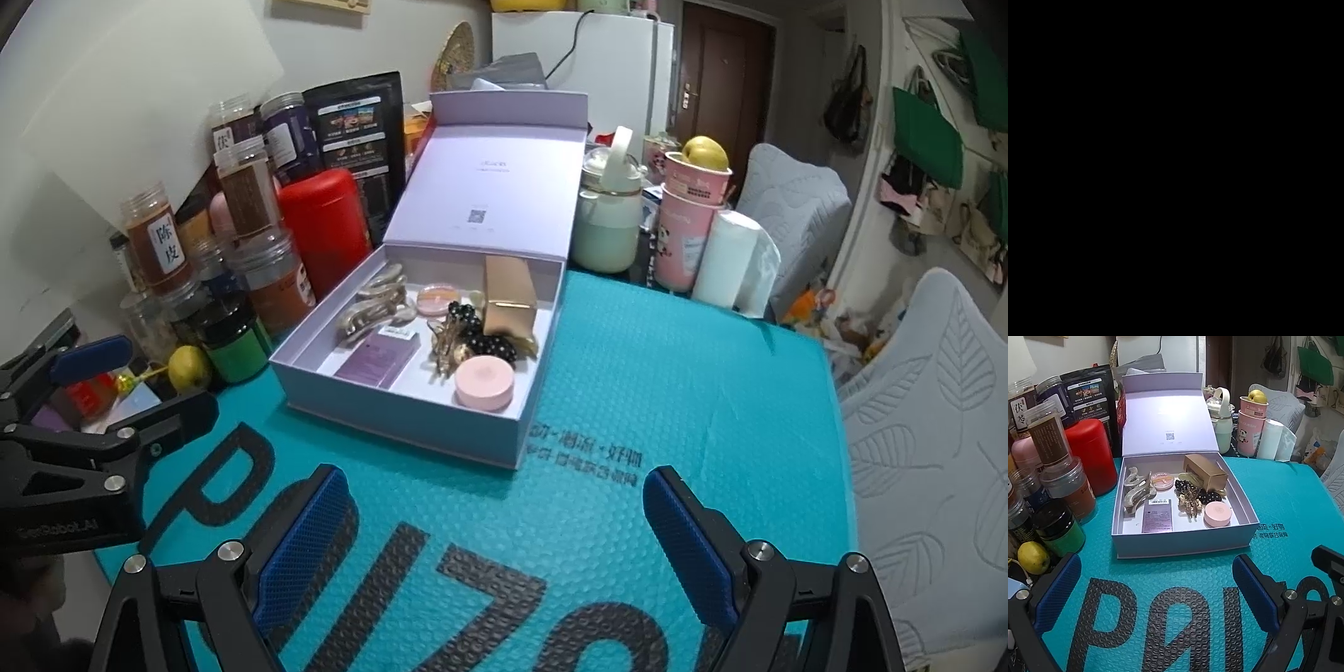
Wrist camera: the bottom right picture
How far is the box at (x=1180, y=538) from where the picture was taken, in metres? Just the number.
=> 0.265
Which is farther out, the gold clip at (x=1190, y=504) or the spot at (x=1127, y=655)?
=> gold clip at (x=1190, y=504)
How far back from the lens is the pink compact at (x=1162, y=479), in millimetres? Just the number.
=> 414
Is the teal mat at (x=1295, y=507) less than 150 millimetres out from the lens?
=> no
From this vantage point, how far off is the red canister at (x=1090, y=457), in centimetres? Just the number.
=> 33.2
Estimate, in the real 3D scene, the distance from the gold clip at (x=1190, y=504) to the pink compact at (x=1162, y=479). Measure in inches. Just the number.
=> 3.9
